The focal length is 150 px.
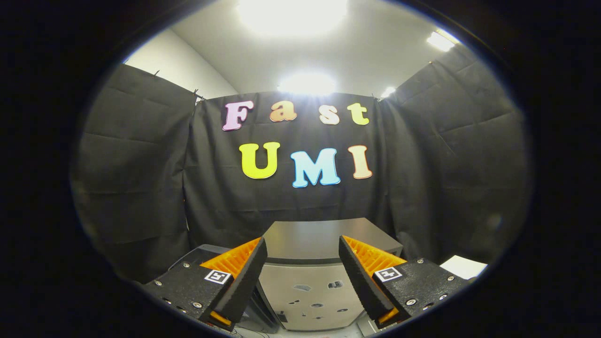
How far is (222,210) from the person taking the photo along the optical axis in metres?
1.009

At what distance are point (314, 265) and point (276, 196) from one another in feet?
2.736

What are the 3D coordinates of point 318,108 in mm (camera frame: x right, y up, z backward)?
(114, 660, -1210)

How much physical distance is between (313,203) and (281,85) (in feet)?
8.637

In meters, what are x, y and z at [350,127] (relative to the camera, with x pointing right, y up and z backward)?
(0.372, 0.448, -1.175)

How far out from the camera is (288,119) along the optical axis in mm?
1186

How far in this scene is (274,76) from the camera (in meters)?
2.151

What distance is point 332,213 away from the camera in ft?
3.525

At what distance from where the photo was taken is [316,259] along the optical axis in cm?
29.6

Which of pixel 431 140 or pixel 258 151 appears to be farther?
pixel 258 151

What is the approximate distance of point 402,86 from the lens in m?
0.857

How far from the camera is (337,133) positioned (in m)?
1.166

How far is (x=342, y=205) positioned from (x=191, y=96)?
69.98 inches

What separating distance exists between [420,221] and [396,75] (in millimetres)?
2849

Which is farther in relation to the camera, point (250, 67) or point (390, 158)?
point (250, 67)

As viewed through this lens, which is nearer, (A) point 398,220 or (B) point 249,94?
(A) point 398,220

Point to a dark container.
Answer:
[202,256]

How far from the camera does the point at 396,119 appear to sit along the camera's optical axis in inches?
38.60
